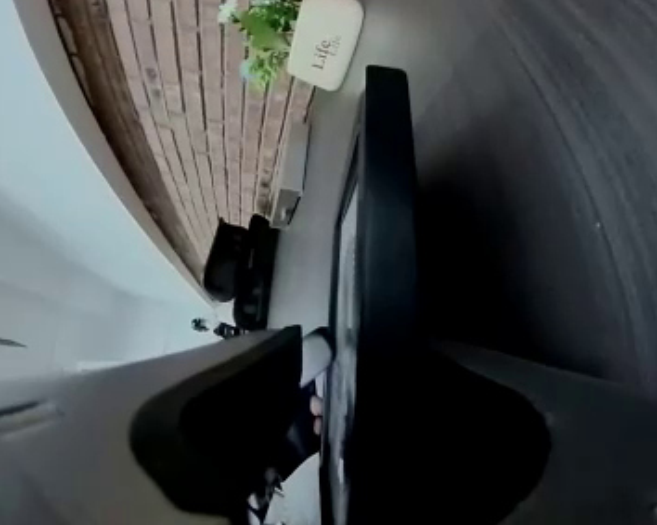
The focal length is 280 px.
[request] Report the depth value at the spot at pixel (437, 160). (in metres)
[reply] 0.115 m
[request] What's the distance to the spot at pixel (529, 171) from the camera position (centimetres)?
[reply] 6.7 cm
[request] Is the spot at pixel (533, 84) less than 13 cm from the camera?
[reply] yep
